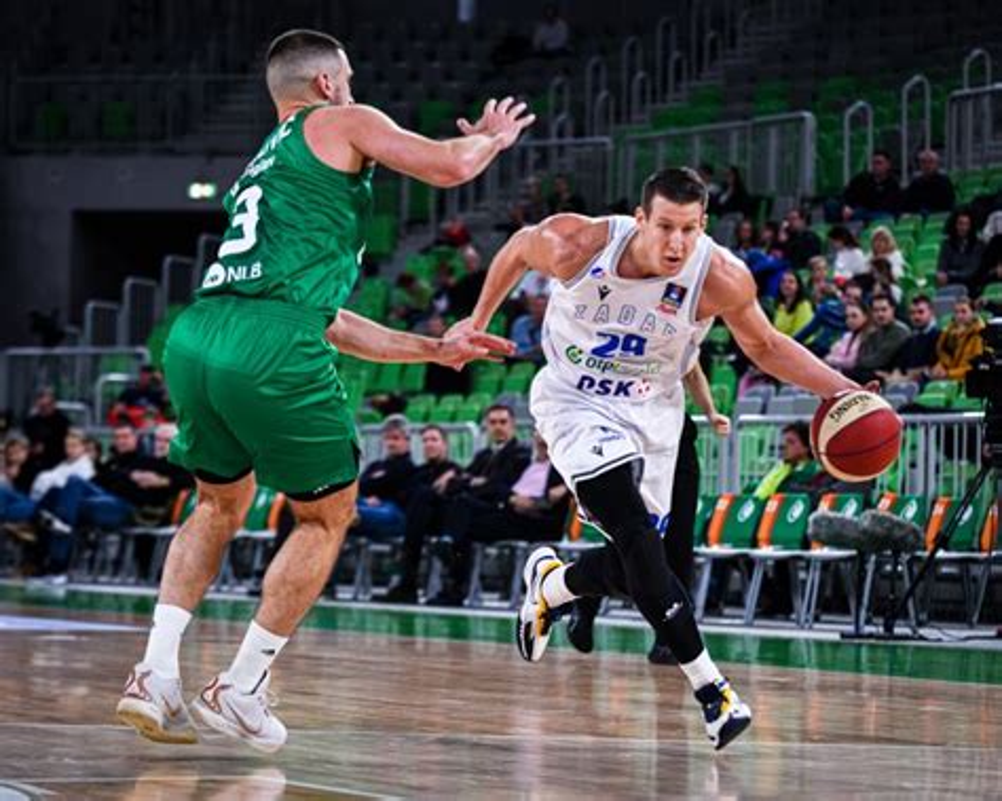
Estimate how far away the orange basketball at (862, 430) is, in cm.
776.2
